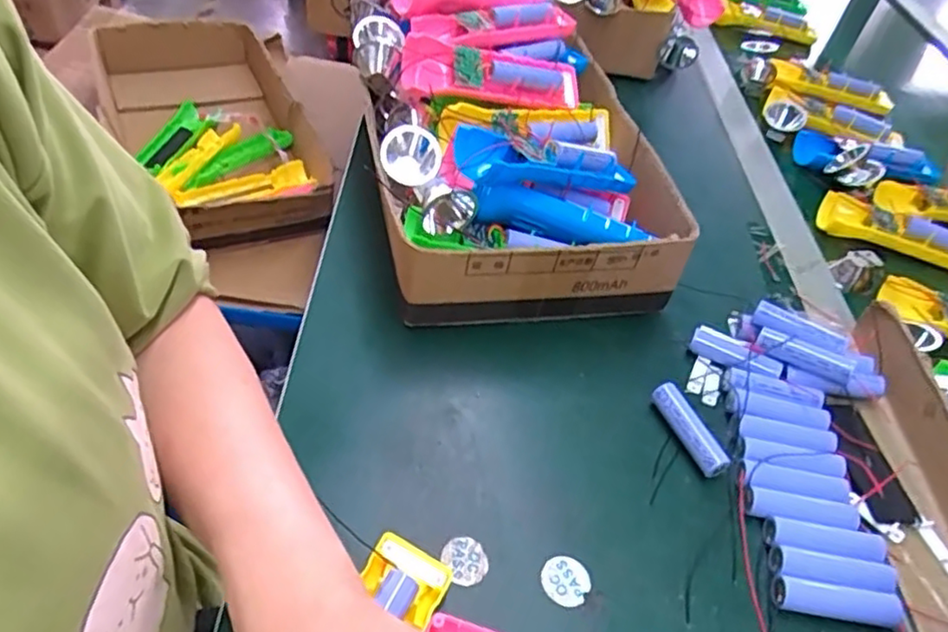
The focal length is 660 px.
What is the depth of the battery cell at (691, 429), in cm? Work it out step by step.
Opposite edges: (659, 385), (721, 473)
Physical size: about 7.1 cm
Apparent size = sqrt((721 - 659)^2 + (473 - 385)^2) = 108 px
Distance from the camera = focal length * physical size / apparent size = 660 * 7.1 / 108 = 43.4 cm
